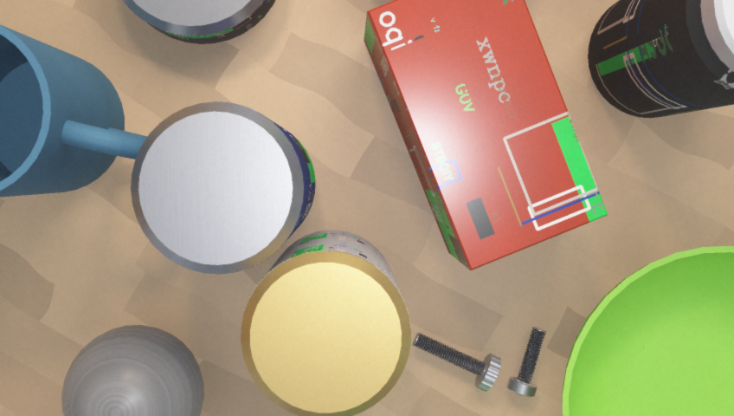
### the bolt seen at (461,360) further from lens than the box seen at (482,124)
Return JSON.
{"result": true}

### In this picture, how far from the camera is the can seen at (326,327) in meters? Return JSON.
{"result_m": 0.321}

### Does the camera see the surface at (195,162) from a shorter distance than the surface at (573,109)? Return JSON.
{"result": true}

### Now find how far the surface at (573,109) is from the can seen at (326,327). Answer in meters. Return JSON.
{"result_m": 0.198}

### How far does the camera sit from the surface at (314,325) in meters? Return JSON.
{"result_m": 0.321}

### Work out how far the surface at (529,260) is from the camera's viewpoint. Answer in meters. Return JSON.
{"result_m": 0.445}

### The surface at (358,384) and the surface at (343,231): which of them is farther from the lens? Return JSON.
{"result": "surface at (343,231)"}

